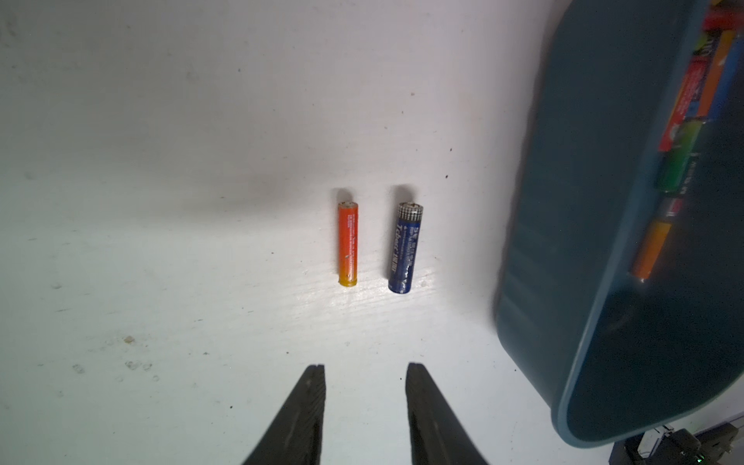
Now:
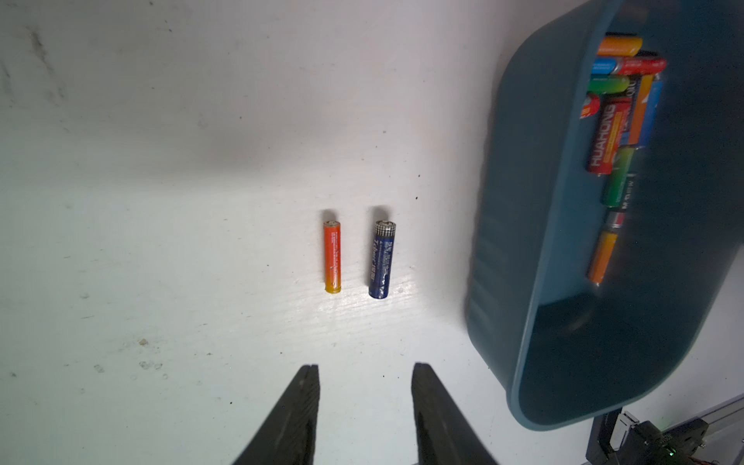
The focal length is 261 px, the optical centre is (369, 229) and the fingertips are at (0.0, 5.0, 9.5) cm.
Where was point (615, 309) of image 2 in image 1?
[662, 307]
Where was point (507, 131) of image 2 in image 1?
[564, 93]
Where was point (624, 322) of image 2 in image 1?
[674, 324]
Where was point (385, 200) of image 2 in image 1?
[410, 178]
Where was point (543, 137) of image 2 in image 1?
[625, 92]
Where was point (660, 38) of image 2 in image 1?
out of view
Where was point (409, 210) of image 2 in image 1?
[438, 190]
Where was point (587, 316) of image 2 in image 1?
[629, 316]
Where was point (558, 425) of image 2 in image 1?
[607, 441]
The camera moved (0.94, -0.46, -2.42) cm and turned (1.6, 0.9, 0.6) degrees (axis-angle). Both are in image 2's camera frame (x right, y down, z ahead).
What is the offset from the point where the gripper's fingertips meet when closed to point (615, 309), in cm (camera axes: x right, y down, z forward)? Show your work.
Same point in image 1: (662, 307)
Lens distortion: small
Corrected for the turn = (662, 307) rotated by (-1.6, -0.9, -0.6) degrees = (656, 311)
Disparity in x = 656 - 615 = 41 px
Pixels from centre = 656 - 369 = 287 px
Depth = (focal length * move right - pixels from centre * move ahead) / disparity = (261 * 0.94 - 287 * (-2.42)) / 41 = (245.34 - (-694.54)) / 41 = 939.88 / 41 = 22.9 cm
Right of the camera ~ 21.8 cm
Down from the camera ~ 6.5 cm
Offset = (right, down, depth) - fingertips = (21.8, 6.5, 22.9) - (0.0, 5.0, 9.5) = (21.8, 1.5, 13.4) cm
Would the fingertips close on that exact spot? no
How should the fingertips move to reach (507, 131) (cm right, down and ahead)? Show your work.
Same point in image 1: (564, 93)
Lens distortion: small
Corrected for the turn = (564, 93) rotated by (-1.6, -0.9, -0.6) degrees = (554, 102)
Disparity in x = 554 - 507 = 47 px
Pixels from centre = 554 - 369 = 185 px
Depth = (focal length * move right - pixels from centre * move ahead) / disparity = (261 * 0.94 - 185 * (-2.42)) / 47 = (245.34 - (-447.7)) / 47 = 693.04 / 47 = 14.7 cm
Right of the camera ~ 7.8 cm
Down from the camera ~ -5.2 cm
Offset = (right, down, depth) - fingertips = (7.8, -5.2, 14.7) - (0.0, 5.0, 9.5) = (7.8, -10.2, 5.2) cm
Would the fingertips close on that exact spot? no
